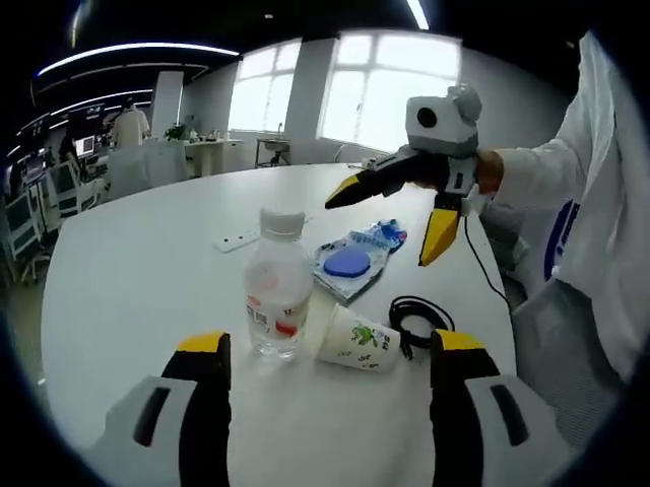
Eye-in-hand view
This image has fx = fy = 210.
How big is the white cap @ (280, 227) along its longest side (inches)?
about 1.2 inches
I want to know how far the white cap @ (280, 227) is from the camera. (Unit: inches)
about 5.6 inches
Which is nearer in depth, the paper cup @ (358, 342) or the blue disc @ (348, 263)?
the paper cup
